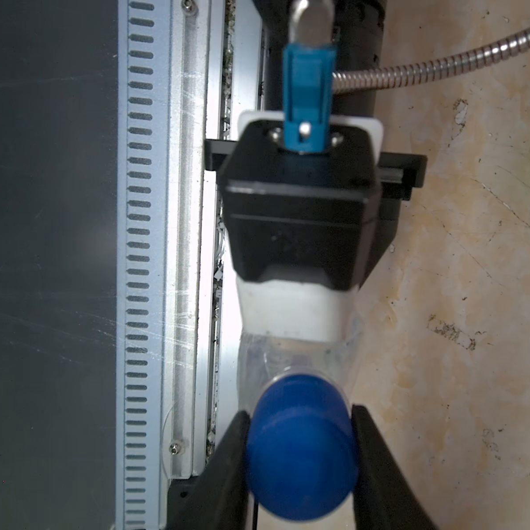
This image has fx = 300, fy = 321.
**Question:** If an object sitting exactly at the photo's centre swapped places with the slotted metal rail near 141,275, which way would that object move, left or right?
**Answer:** left

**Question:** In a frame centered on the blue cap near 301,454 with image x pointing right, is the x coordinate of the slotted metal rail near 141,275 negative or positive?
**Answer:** negative

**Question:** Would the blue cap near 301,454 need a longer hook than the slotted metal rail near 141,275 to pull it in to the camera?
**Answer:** no

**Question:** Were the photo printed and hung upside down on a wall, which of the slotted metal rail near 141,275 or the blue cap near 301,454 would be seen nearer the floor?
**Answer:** the slotted metal rail

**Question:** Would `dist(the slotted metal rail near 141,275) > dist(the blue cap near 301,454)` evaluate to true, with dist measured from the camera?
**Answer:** yes

